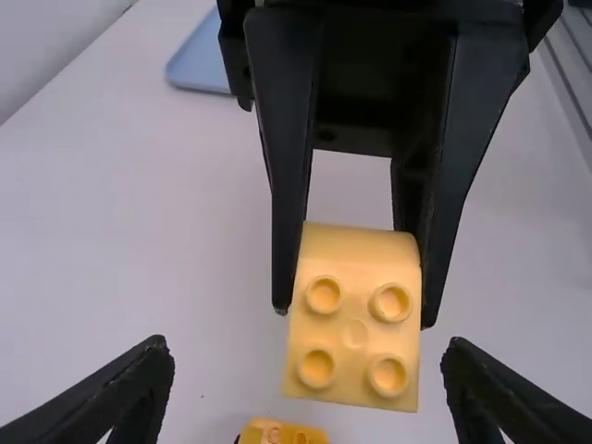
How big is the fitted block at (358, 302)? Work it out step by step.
Physical size ≈ 4.4 cm
Opposite edges: (349, 403), (366, 229)
Apparent size = √((366 − 349)² + (403 − 229)²) = 175 px
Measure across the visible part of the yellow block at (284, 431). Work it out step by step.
Physical size ≈ 4.9 cm
Opposite edges: (242, 431), (322, 431)
Apparent size = 322 − 242 = 80 px
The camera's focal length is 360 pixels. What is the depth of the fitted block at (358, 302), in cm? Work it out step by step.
Depth = focal length × physical size / apparent size = 360 × 4.4 / 175 = 9.1 cm
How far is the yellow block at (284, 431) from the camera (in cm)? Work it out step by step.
Depth = focal length × physical size / apparent size = 360 × 4.9 / 80 = 22.1 cm
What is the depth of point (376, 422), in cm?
24.4
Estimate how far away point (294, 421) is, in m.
0.242
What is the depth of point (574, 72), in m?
0.514
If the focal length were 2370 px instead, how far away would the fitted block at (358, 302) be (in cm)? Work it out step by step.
Depth = focal length × physical size / apparent size = 2370 × 4.4 / 175 = 59.6 cm
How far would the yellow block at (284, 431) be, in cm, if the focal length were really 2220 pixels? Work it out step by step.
Depth = focal length × physical size / apparent size = 2220 × 4.9 / 80 = 136.0 cm
